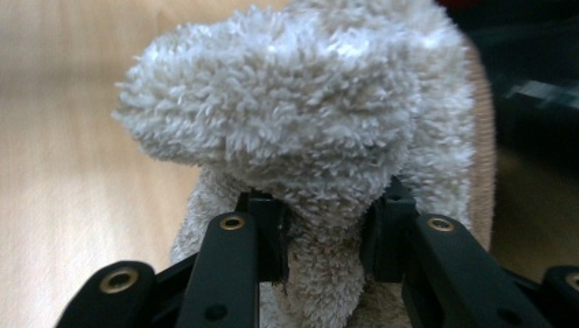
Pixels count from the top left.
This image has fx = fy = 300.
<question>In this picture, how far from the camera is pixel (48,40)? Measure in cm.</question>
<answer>21.9 centimetres</answer>
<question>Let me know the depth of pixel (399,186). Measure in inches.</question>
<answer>3.3 inches</answer>
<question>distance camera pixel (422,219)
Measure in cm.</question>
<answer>7.4 centimetres</answer>
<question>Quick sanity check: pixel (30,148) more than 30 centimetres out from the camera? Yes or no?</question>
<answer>No</answer>
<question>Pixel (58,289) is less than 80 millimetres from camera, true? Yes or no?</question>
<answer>No</answer>
